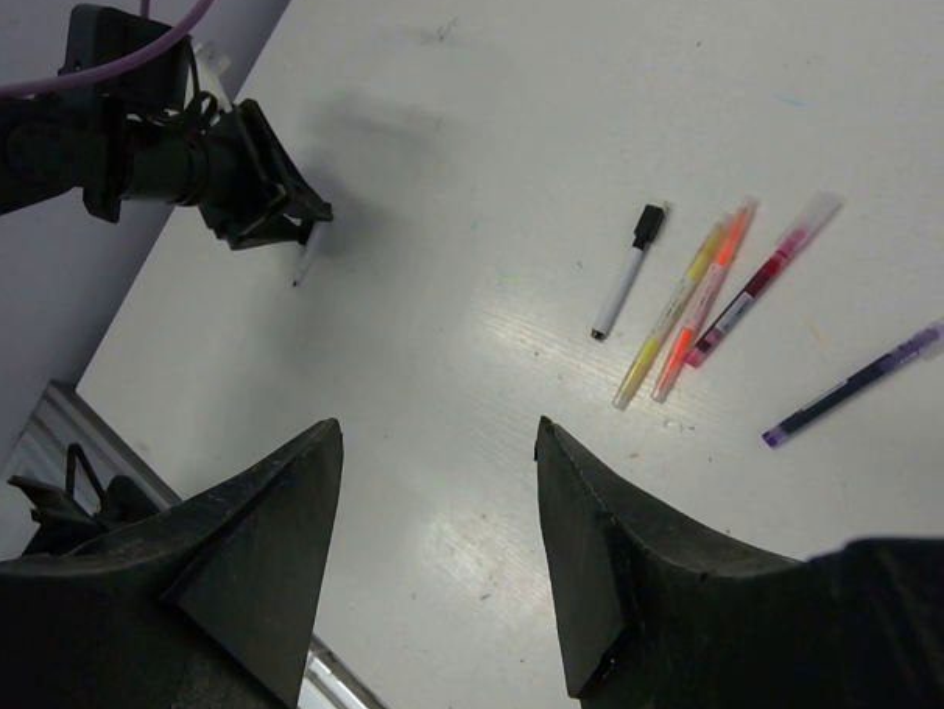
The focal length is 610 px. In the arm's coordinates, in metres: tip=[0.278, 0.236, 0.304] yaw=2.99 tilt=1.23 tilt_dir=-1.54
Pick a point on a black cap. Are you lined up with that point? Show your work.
Black cap: at (648, 226)
Where the gripper would land if lowered straight down: (660, 512)
Gap right in the picture ≈ 0.014 m
Gap up in the picture ≈ 0.198 m
Picture right, in the arm's axes = (cos(yaw), sin(yaw)) = (cos(2.99), sin(2.99)) = (-0.989, 0.151)
Picture up, in the arm's axes = (-sin(yaw), cos(yaw)) = (-0.151, -0.989)
Move = gap right × picture right + gap up × picture up = 0.014 × (-0.989, 0.151) + 0.198 × (-0.151, -0.989) = (-0.044, -0.194) m
New position = tip + move = (0.278, 0.236) + (-0.044, -0.194) = (0.234, 0.042) m
Length of the move = √((-0.044)² + (-0.194)²) = 0.199 m
Lined up (within 0.02 m)? 0.199 ≥ 0.02, so no
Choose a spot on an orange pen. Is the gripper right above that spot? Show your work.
Orange pen: at (714, 278)
Where the gripper would land if lowered straight down: (660, 512)
Gap right in the picture ≈ 0.052 m
Gap up in the picture ≈ 0.153 m
Picture right, in the arm's axes = (cos(yaw), sin(yaw)) = (cos(2.99), sin(2.99)) = (-0.989, 0.151)
Picture up, in the arm's axes = (-sin(yaw), cos(yaw)) = (-0.151, -0.989)
Move = gap right × picture right + gap up × picture up = 0.052 × (-0.989, 0.151) + 0.153 × (-0.151, -0.989) = (-0.075, -0.143) m
New position = tip + move = (0.278, 0.236) + (-0.075, -0.143) = (0.203, 0.093) m
Length of the move = √((-0.075)² + (-0.143)²) = 0.161 m
Lined up (within 0.02 m)? 0.161 ≥ 0.02, so no
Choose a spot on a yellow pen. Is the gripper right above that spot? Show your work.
Yellow pen: at (641, 366)
Where the gripper would land if lowered straight down: (660, 512)
Gap right in the picture ≈ -0.003 m
Gap up in the picture ≈ 0.098 m
Picture right, in the arm's axes = (cos(yaw), sin(yaw)) = (cos(2.99), sin(2.99)) = (-0.989, 0.151)
Picture up, in the arm's axes = (-sin(yaw), cos(yaw)) = (-0.151, -0.989)
Move = gap right × picture right + gap up × picture up = -0.003 × (-0.989, 0.151) + 0.098 × (-0.151, -0.989) = (-0.012, -0.097) m
New position = tip + move = (0.278, 0.236) + (-0.012, -0.097) = (0.266, 0.139) m
Length of the move = √((-0.012)² + (-0.097)²) = 0.098 m
Lined up (within 0.02 m)? 0.098 ≥ 0.02, so no
